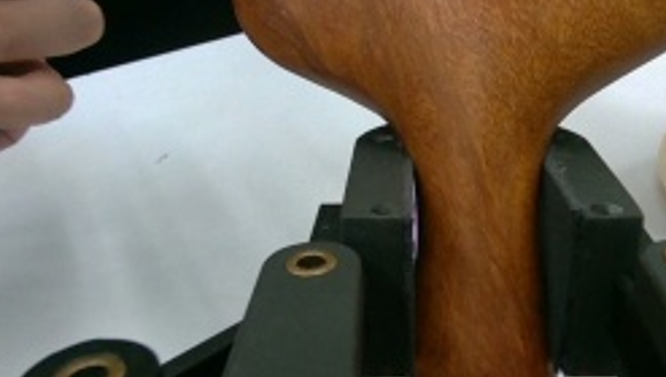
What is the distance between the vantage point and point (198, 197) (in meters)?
0.316

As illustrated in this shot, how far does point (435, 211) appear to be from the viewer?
0.291ft

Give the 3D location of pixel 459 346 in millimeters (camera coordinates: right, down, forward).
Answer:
(19, 23, 84)

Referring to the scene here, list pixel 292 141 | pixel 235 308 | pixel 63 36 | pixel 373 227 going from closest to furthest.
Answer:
1. pixel 373 227
2. pixel 63 36
3. pixel 235 308
4. pixel 292 141

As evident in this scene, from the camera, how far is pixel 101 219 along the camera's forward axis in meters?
0.314

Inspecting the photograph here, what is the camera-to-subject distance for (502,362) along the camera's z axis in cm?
8.3

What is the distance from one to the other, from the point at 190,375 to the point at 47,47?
0.551 ft

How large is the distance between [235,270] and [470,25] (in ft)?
0.658

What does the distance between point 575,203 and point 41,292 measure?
259 mm

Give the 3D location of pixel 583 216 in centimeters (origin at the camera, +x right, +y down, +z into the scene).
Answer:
(3.2, 0.4, 7.1)

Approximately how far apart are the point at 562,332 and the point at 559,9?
0.048 metres

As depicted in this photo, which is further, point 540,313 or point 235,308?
point 235,308

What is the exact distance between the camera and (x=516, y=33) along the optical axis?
0.087 m

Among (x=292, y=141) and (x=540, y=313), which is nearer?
(x=540, y=313)

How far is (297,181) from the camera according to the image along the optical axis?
316mm

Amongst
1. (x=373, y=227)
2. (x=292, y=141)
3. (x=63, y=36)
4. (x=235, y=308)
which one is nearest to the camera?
(x=373, y=227)

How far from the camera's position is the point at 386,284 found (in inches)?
3.01

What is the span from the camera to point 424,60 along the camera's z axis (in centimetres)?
9.0

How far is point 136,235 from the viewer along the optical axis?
29.9 cm

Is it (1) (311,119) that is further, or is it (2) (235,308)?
(1) (311,119)

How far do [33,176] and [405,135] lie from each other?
31.6cm

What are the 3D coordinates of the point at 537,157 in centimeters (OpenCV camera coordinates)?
(3.2, -0.5, 8.9)
